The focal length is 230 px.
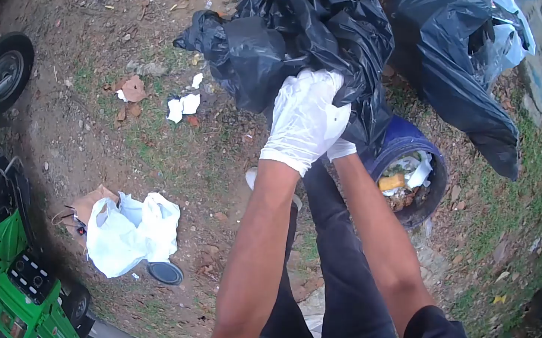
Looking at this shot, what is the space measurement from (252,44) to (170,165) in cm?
91.5

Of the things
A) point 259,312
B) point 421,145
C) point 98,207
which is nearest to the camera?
point 259,312

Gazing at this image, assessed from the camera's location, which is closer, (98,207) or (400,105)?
(98,207)

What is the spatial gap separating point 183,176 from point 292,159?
92.1cm

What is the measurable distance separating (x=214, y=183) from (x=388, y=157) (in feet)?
2.61

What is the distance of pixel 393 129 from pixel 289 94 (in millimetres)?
410

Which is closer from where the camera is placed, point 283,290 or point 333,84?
point 333,84

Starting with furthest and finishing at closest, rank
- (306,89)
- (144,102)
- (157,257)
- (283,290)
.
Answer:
(157,257) > (144,102) > (283,290) > (306,89)

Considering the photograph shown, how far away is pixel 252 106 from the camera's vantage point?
13.23 inches

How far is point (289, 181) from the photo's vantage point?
256 millimetres

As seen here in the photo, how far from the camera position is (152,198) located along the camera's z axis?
1.03 m

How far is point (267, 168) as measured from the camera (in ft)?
0.86

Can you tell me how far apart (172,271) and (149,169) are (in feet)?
2.61

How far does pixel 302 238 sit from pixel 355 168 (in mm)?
950

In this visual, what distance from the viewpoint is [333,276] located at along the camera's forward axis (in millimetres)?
500

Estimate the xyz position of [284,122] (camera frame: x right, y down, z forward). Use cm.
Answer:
(1.5, -5.4, 26.1)

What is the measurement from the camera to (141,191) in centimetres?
110.7

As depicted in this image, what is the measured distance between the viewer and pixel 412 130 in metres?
0.54

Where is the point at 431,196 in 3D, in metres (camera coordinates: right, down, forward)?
(0.488, 0.073, 0.570)

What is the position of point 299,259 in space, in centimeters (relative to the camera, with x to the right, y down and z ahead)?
(17.3, 54.1, 129.3)

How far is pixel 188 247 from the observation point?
1292 mm

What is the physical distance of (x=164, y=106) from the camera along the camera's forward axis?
90.3cm

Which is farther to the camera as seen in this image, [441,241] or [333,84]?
[441,241]
